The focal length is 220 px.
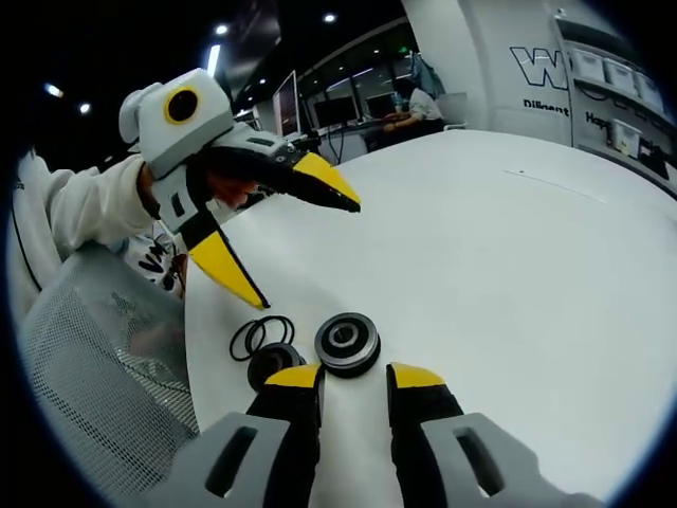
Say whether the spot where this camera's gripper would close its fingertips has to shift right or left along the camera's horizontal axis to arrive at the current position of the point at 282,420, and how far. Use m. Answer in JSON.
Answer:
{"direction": "left", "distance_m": 0.026}

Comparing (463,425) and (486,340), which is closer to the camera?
(463,425)

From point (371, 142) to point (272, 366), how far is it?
80.94 inches

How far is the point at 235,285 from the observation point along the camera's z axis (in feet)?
0.333

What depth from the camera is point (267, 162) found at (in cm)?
13.3

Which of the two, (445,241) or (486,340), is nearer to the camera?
(486,340)

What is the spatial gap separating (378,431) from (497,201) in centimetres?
30.2

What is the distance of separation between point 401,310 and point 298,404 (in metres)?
0.112

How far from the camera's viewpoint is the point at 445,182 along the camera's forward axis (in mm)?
341

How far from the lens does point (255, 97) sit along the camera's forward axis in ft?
10.519

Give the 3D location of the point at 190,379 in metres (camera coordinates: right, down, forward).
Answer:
(-0.145, 0.110, 0.149)

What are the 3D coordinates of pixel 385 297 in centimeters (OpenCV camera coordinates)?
(3.1, 3.0, 17.9)

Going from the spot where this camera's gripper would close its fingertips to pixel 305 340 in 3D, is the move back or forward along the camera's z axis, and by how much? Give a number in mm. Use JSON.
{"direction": "forward", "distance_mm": 39}

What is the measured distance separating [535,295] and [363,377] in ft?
0.478

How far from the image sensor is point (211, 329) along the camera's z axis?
199 millimetres

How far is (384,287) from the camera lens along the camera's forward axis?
0.189 meters

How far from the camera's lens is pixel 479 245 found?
0.196m

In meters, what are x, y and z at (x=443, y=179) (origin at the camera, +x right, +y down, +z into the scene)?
(0.171, -0.145, 0.355)

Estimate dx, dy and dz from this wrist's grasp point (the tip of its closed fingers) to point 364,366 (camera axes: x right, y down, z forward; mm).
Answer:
(6, 3, 2)

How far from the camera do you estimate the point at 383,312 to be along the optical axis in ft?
0.549

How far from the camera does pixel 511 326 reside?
0.120 m

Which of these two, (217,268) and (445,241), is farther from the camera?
(445,241)

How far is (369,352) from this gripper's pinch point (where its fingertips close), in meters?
0.011

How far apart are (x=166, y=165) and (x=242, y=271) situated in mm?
100

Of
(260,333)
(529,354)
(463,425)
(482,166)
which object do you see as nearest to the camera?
(463,425)

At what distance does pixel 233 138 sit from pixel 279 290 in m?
0.152

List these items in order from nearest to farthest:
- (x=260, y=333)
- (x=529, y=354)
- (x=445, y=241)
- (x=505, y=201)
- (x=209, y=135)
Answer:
1. (x=529, y=354)
2. (x=209, y=135)
3. (x=260, y=333)
4. (x=445, y=241)
5. (x=505, y=201)
